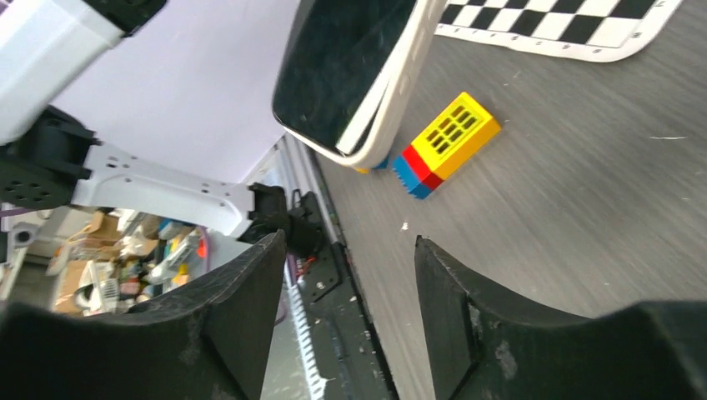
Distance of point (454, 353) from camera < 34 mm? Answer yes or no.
No
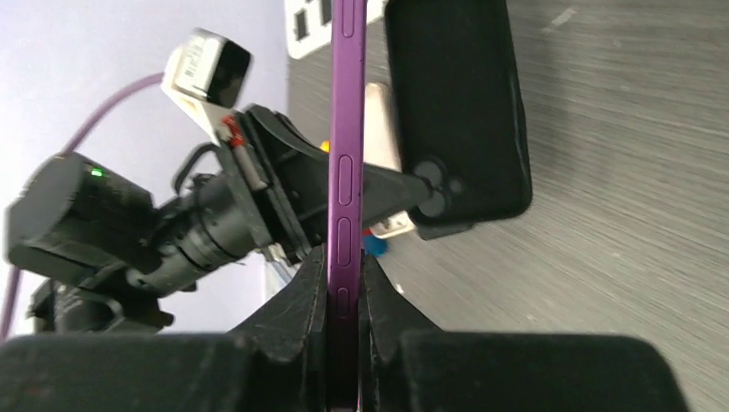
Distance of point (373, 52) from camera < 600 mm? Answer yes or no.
Yes
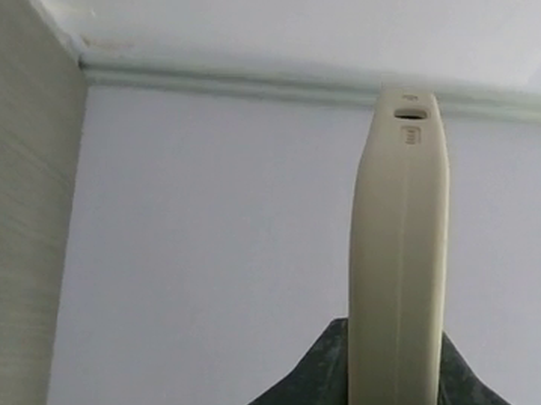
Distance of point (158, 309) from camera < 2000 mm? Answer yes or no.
Yes
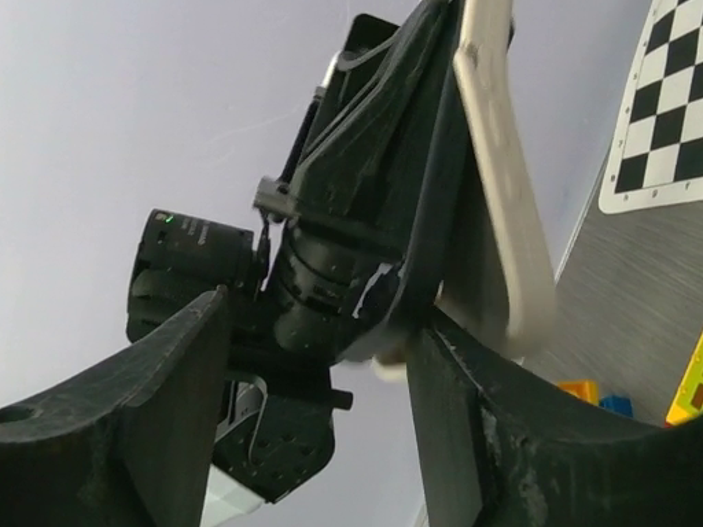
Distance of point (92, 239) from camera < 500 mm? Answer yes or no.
No
